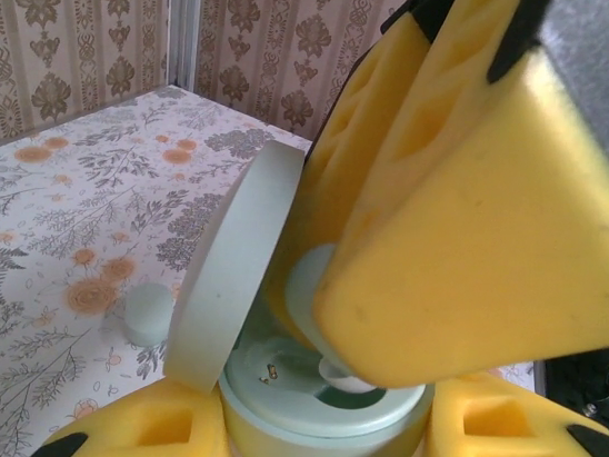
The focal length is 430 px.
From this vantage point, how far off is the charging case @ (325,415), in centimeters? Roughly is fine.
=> About 6 centimeters.
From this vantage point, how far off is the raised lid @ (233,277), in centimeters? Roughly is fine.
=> About 6 centimeters.
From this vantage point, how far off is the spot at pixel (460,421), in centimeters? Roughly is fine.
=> About 6 centimeters.
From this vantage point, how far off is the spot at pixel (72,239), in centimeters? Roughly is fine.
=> About 47 centimeters.
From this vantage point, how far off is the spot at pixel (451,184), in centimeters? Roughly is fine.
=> About 4 centimeters.
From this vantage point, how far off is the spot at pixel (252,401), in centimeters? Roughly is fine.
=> About 7 centimeters.
